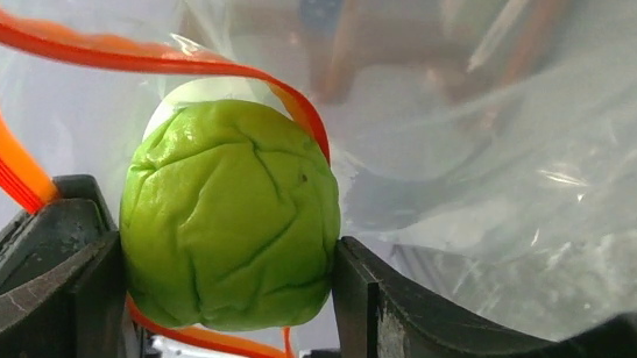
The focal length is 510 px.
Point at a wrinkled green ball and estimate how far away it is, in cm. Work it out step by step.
Position in the image: (231, 194)
Edge pixels: (229, 100), (229, 330)
Apparent span = 330 - 100 = 230 px
True span ≈ 5.9 cm
Depth = focal length * true span / apparent span = 510 * 5.9 / 230 = 13.1 cm
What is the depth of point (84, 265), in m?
0.11
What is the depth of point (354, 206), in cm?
73.0
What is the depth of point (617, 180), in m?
0.31
